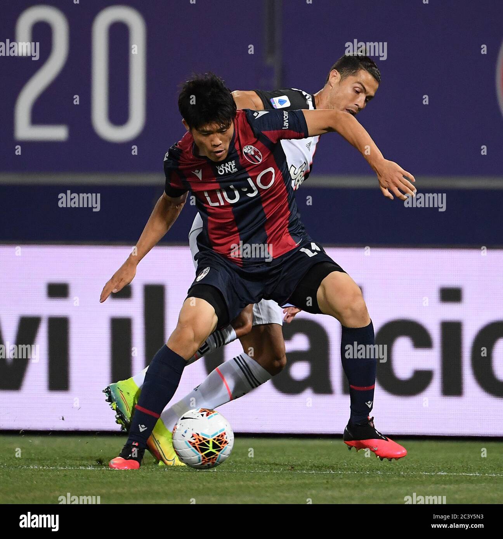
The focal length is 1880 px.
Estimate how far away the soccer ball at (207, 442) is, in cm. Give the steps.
Opposite edges: (172, 438), (234, 438)
True size ≈ 24.4 cm
Size in the image = 234 - 172 = 62 px
Depth = focal length * true size / size in the image = 1880 * 24.4 / 62 = 739.9 cm
